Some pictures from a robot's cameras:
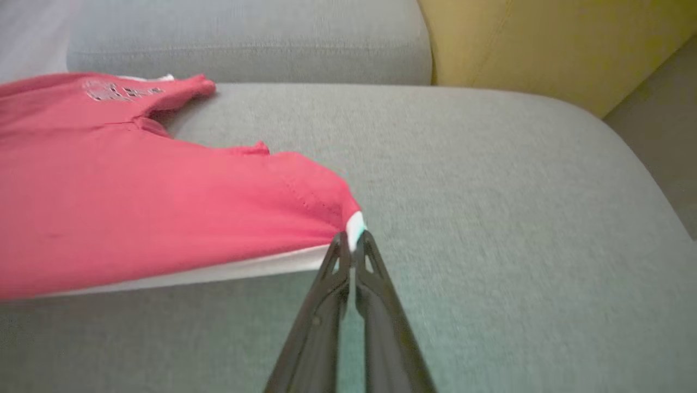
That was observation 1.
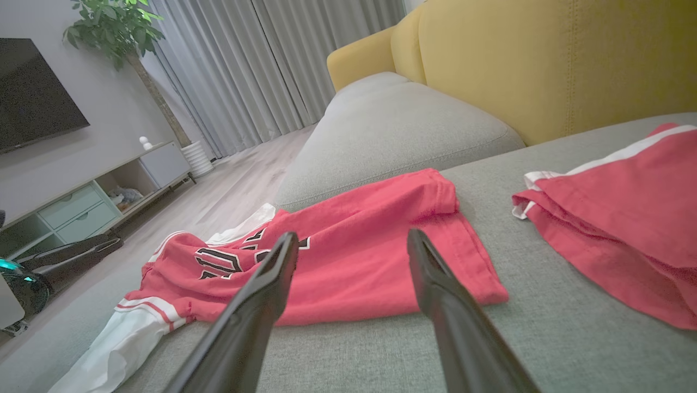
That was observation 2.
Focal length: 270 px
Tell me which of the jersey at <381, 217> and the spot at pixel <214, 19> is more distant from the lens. The spot at pixel <214, 19>
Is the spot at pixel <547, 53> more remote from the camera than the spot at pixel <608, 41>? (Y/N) Y
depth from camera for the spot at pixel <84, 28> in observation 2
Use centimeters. 225.1 cm
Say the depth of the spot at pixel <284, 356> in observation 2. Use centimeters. 19.0 cm
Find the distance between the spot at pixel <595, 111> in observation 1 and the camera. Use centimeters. 42.0 cm
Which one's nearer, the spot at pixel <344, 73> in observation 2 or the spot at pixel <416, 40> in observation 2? The spot at pixel <416, 40> in observation 2
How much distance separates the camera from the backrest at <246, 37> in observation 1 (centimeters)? 36.2 cm
